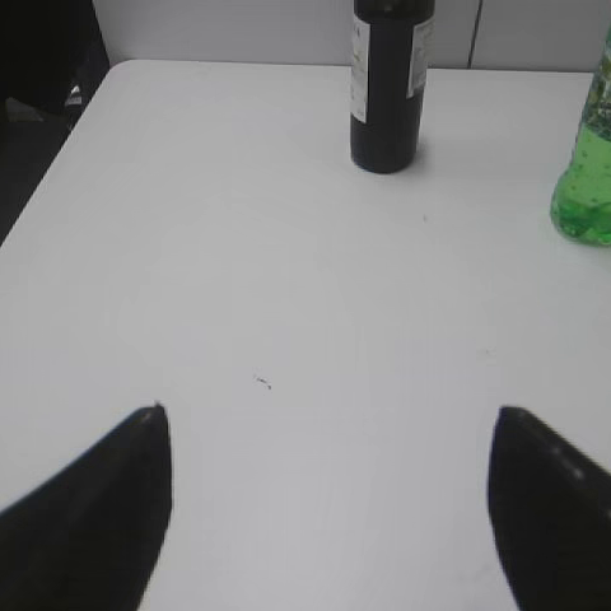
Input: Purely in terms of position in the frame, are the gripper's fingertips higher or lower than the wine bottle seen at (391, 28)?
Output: The gripper's fingertips are lower in the frame.
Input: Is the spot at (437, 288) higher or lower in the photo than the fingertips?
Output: In the photo, the spot at (437, 288) appears higher than the fingertips.
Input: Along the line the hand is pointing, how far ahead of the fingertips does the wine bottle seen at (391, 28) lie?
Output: 37 cm along the approach axis.
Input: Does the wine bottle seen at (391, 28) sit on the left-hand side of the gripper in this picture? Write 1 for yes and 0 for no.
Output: 0
